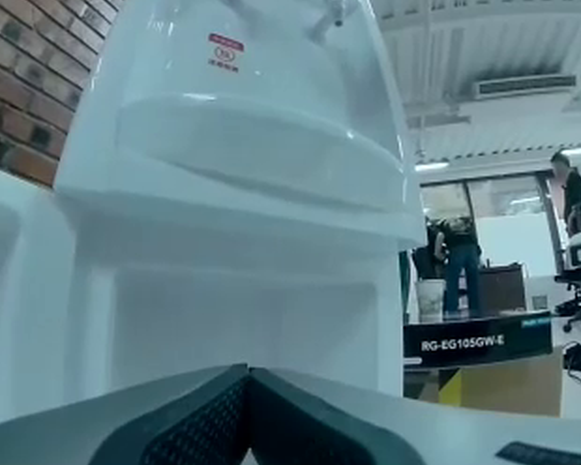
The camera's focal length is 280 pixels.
I'm trying to figure out if the surface at (x=250, y=188) or the surface at (x=418, y=25) is closer to the camera. Which? Tell me briefly. -> The surface at (x=250, y=188) is the nearer one.
Q: distance between the surface at (x=351, y=224) and the surface at (x=357, y=111)? Round it. Tell me briefly. -> Roughly 7 inches in a straight line.
Check: the surface at (x=336, y=85) nearer than 9.8 inches to camera? True or false? -> False
i need the depth for the surface at (x=238, y=158)
Round it. Tell me briefly. -> Looks like 6 inches.
In terms of distance to the camera, which is greater: the surface at (x=357, y=111) or the surface at (x=351, y=224)? Tell me briefly. -> The surface at (x=357, y=111) is further.
What's the z-distance of the surface at (x=417, y=212) from the camera? Round it. Tell me briefly. -> About 11 inches.
